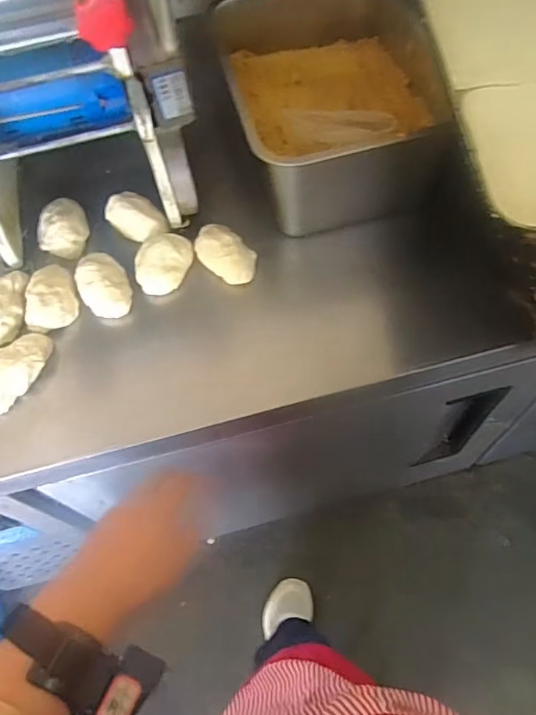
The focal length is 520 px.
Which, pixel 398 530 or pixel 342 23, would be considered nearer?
pixel 342 23

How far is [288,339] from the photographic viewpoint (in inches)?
35.69

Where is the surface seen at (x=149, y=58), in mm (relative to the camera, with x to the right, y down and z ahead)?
(-112, -283, 490)

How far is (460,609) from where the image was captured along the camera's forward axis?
3.798 ft

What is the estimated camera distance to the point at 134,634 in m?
1.123

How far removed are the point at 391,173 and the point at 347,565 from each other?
912 millimetres

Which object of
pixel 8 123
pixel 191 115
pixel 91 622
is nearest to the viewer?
pixel 91 622

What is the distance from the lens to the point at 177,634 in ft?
3.819

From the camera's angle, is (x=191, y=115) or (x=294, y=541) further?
(x=294, y=541)

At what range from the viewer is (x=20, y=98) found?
63.0cm

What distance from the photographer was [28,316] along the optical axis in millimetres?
640

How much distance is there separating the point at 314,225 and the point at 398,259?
0.462 ft

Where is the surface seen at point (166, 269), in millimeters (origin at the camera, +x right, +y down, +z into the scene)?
(-128, -111, 653)

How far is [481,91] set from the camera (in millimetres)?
510

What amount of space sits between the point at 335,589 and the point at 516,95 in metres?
1.057

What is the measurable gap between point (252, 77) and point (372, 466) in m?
0.715

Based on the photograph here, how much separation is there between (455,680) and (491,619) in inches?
5.93

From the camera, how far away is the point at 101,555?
388mm

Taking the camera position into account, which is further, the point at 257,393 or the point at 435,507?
the point at 435,507

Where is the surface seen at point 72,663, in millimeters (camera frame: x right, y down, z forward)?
(-122, 191, 328)

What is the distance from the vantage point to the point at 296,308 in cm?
87.9

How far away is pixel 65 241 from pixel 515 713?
1.225m

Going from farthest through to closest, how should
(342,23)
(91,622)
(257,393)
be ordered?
(257,393) → (342,23) → (91,622)
